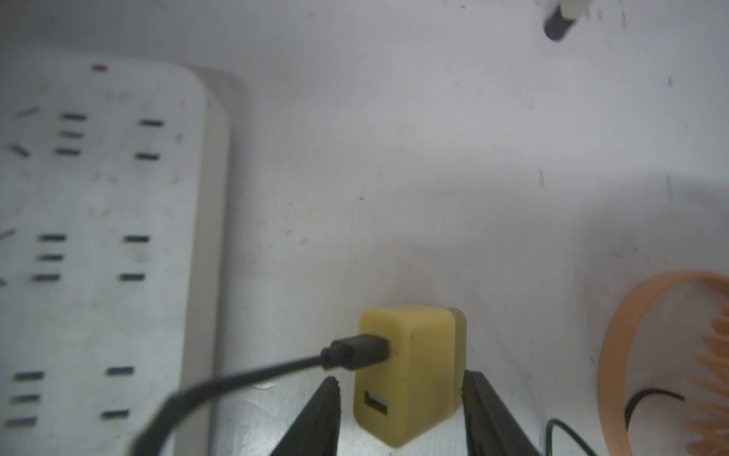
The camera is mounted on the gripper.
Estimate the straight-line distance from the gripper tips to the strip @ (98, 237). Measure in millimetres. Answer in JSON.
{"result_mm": 113}
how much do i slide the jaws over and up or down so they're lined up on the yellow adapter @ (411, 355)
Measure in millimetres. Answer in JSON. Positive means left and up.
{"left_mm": -9, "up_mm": 9}
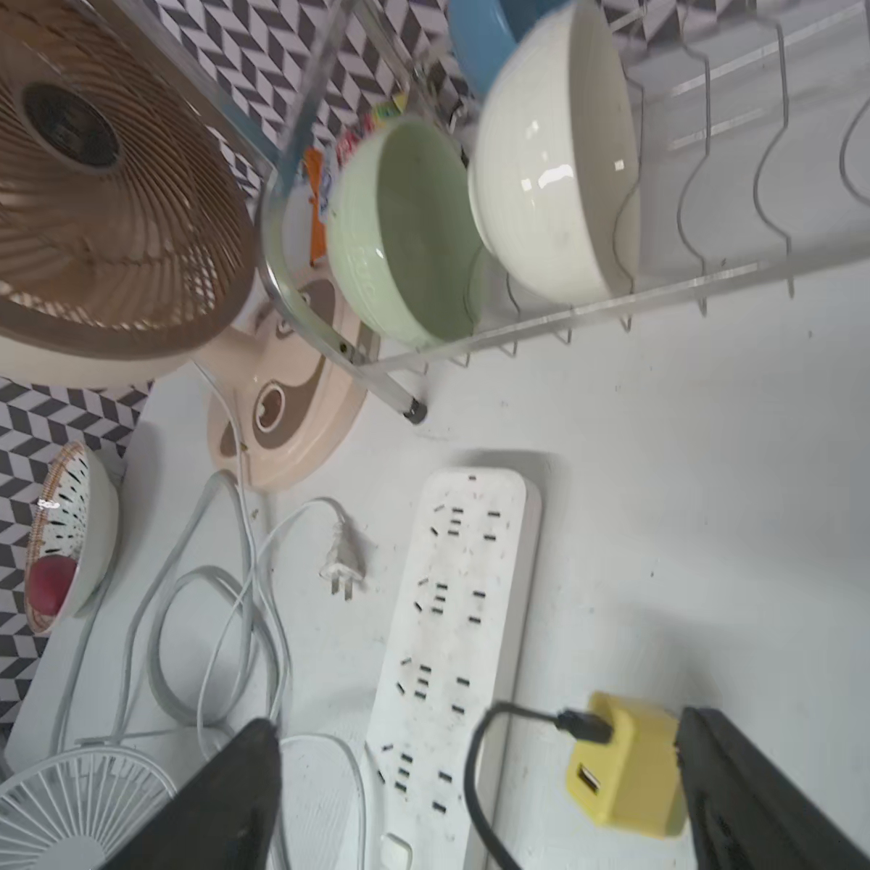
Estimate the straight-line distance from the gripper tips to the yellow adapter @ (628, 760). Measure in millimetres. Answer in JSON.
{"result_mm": 118}
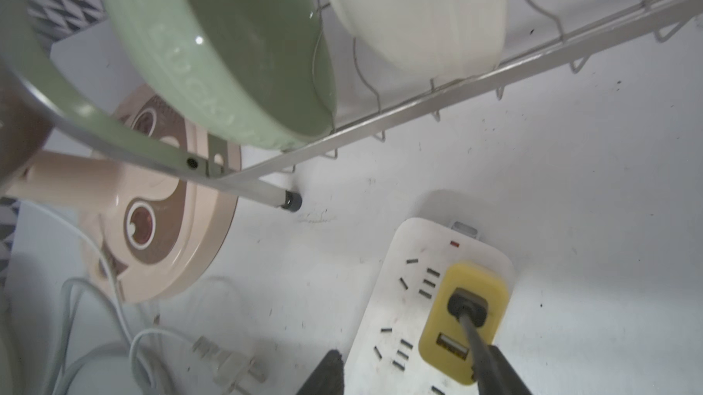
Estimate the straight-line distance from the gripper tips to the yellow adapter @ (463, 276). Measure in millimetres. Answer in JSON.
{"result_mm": 49}
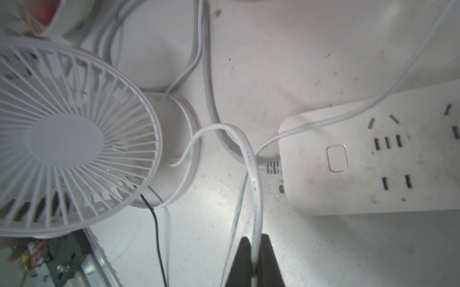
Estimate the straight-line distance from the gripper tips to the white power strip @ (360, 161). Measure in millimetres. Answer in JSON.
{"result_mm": 92}
